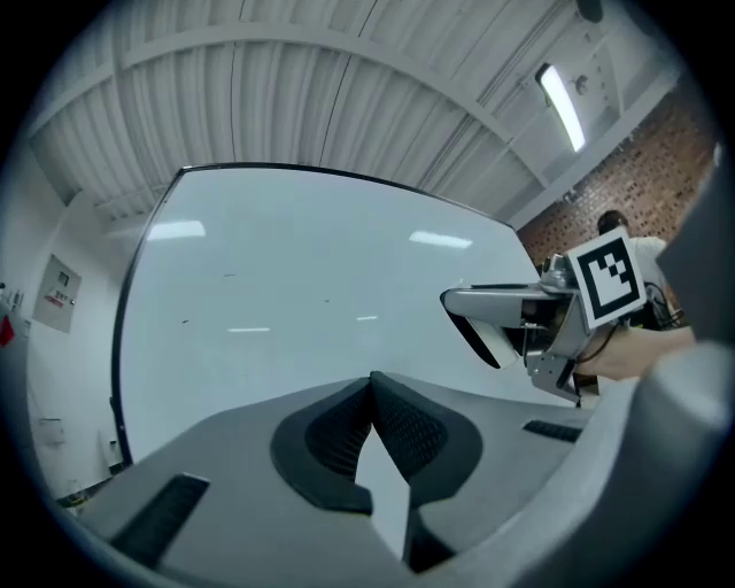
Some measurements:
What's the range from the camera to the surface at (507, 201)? approximately 78 inches
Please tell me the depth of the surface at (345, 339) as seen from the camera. approximately 8 inches
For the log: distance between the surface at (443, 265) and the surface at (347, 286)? approximately 8 inches
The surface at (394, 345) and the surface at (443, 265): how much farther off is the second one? approximately 4 inches
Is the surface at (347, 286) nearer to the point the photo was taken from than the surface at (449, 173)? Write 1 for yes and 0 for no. 1
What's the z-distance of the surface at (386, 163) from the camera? approximately 55 inches
